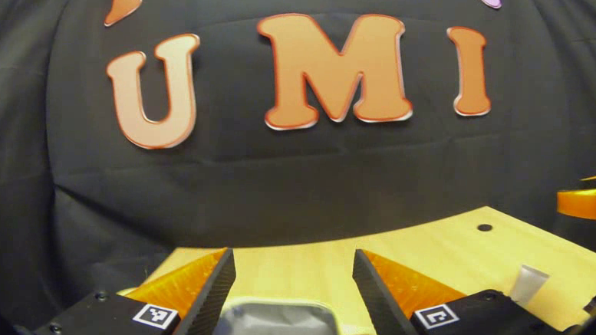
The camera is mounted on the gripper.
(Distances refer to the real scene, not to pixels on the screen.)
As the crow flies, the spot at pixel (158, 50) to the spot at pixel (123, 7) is 24.6 cm.
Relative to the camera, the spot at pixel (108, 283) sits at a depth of 61.4 cm.
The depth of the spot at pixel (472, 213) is 72.9 cm.
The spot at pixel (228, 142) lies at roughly 59.8 cm from the camera.
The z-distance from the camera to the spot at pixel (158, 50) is 49.2 cm.
